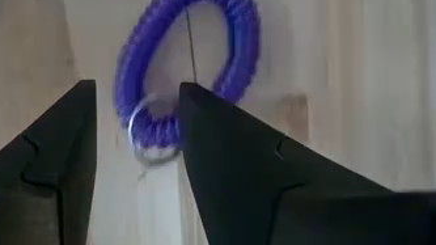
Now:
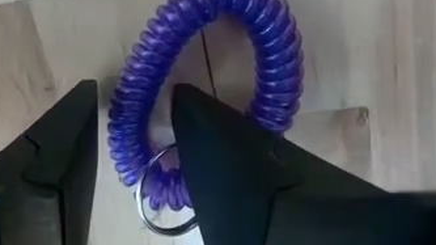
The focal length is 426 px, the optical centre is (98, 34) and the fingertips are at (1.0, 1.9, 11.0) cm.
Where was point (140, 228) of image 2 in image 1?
[137, 177]
